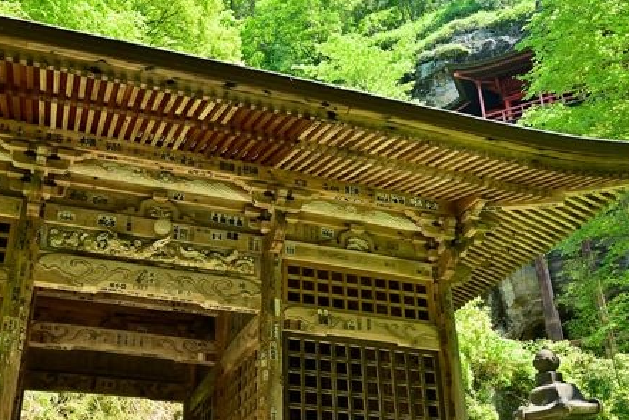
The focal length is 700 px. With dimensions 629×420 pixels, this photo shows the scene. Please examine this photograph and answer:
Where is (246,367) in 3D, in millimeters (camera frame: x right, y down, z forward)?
(-879, 2020, 8873)

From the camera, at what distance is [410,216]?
9458 mm

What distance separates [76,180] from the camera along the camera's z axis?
811 centimetres

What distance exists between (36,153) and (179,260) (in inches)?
79.3

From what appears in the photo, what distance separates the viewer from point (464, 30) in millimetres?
41843

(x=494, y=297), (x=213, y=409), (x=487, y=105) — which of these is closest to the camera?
(x=213, y=409)

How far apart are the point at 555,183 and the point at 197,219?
4455 millimetres

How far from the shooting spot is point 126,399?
19312 mm

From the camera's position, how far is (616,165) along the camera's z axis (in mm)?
8633

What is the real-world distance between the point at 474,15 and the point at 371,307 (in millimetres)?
37071

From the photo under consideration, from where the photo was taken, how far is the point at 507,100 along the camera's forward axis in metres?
35.5

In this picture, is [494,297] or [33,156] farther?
[494,297]

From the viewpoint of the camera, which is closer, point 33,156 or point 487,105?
point 33,156

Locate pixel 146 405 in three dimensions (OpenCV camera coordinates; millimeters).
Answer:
(-4908, 5679, 19955)

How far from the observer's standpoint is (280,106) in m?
7.39

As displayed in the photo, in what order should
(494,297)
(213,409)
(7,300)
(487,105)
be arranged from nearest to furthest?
(7,300) → (213,409) → (494,297) → (487,105)

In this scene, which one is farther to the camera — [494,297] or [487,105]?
[487,105]

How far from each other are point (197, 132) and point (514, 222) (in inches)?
190

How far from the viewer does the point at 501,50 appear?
38207 mm

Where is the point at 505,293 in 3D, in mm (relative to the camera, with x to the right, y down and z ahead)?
(7253, 3202, 27253)

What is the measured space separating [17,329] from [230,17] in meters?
16.8

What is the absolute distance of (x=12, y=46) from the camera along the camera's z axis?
6442mm

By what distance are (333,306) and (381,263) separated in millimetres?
881
